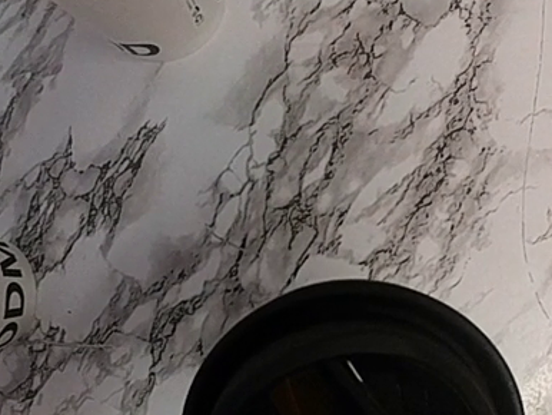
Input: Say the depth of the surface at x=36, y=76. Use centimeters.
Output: approximately 26.3 centimeters
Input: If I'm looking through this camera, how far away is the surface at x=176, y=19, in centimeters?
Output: approximately 20.7 centimeters
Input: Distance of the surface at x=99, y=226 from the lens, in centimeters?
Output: approximately 24.3 centimeters
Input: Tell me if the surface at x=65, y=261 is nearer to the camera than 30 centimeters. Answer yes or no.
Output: yes
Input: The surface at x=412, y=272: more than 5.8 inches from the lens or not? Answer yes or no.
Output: yes
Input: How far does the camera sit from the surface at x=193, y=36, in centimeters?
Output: approximately 23.0 centimeters
